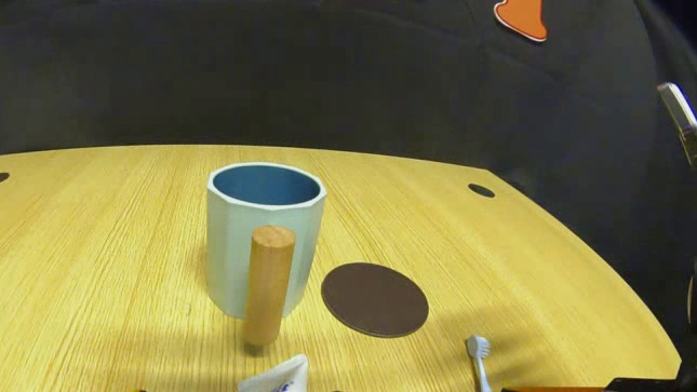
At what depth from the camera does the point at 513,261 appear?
1.389 feet

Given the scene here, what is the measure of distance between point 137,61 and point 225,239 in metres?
0.492

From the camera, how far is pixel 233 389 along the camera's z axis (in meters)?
0.176

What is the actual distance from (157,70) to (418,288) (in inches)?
21.91

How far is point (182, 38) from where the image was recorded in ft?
1.609

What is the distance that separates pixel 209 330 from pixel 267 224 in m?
0.105

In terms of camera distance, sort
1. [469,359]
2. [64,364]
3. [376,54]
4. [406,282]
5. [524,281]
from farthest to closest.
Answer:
[376,54] > [524,281] > [406,282] > [469,359] > [64,364]

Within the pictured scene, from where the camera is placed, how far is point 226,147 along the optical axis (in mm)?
612

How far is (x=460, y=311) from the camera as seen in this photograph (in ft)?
0.994

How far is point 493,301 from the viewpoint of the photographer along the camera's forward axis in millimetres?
331

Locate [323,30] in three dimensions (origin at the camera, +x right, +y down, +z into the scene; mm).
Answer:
(-17, -335, 556)

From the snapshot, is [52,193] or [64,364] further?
[52,193]

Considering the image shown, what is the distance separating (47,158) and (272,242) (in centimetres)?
59.5

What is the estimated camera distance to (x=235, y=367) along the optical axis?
0.631 ft

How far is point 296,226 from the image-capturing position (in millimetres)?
213

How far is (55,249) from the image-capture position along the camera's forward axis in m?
0.250

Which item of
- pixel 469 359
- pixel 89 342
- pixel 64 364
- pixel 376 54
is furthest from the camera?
pixel 376 54

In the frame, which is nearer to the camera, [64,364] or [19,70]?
[64,364]

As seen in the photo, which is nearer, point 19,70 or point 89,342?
point 89,342

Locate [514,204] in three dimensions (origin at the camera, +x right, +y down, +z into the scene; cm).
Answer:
(33.9, 0.2, 64.1)

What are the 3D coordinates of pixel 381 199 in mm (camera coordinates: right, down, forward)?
(49, 4, 502)

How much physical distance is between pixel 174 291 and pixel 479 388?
269 millimetres

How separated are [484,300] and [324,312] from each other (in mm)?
178
